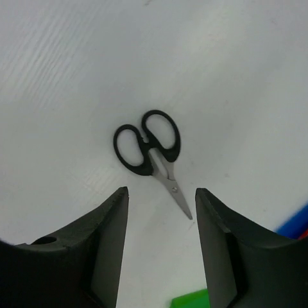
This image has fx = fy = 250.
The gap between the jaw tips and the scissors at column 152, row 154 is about 8.4 cm.
